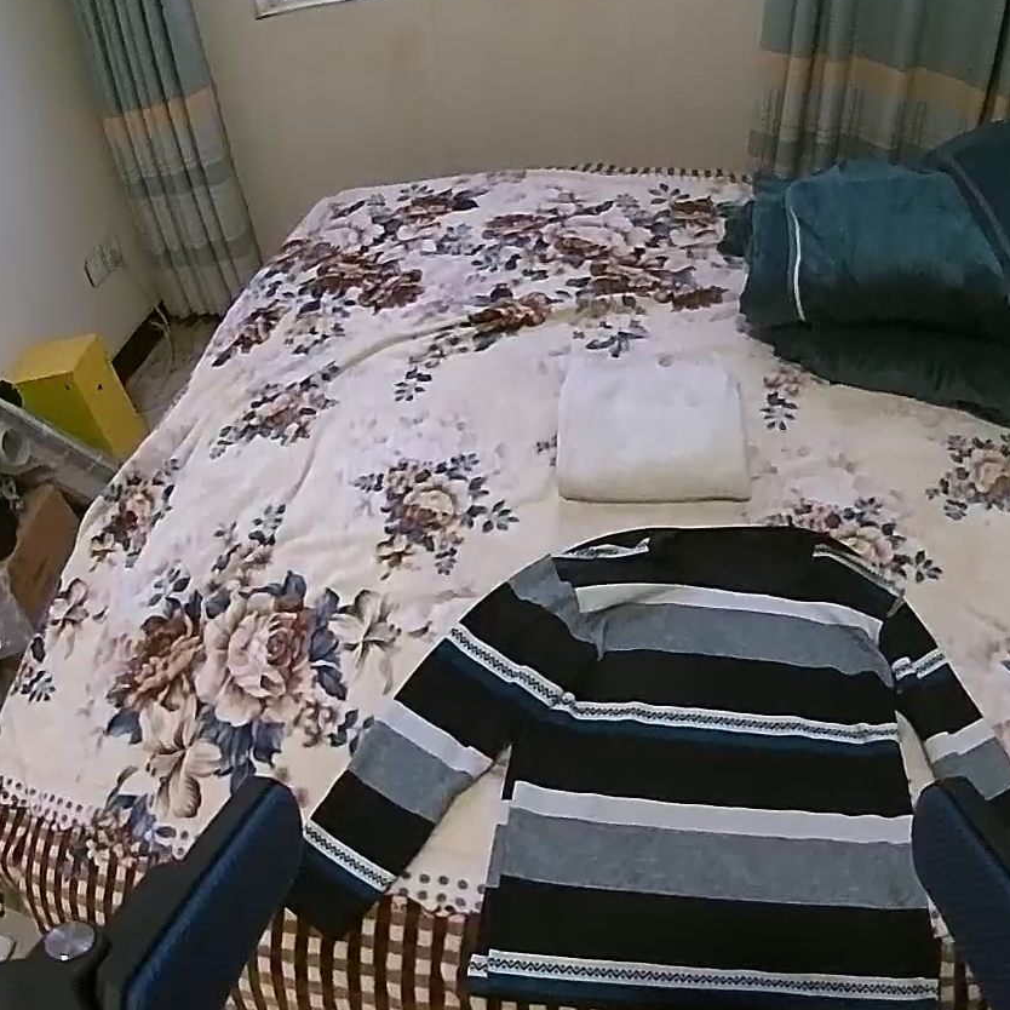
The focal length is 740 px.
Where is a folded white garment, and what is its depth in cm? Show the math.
Position in the image: (652, 431)
Opposite edges: (557, 428), (744, 428)
Size in the image = 744 − 557 = 187 px
Real size ≈ 24.4 cm
Depth = focal length × real size / size in the image = 740 × 24.4 / 187 = 96.6 cm
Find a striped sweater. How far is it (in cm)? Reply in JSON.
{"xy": [694, 770], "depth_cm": 69.7}
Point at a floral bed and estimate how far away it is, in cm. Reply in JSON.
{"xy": [306, 492], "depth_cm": 93.4}
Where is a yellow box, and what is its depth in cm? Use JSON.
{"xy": [76, 389], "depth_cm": 134.8}
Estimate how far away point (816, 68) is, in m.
1.318
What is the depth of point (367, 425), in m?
1.011
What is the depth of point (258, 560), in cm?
86.1
